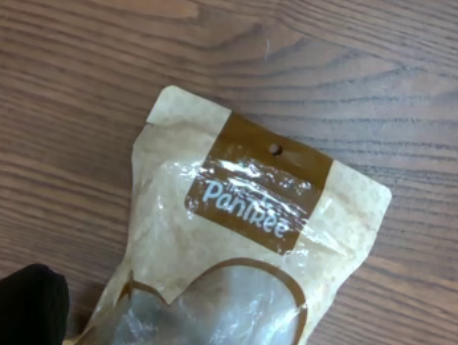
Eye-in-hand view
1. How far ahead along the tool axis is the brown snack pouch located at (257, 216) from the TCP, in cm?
13.4
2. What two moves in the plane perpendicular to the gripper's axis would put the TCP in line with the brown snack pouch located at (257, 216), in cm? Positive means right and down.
[-0.3, 7.9]
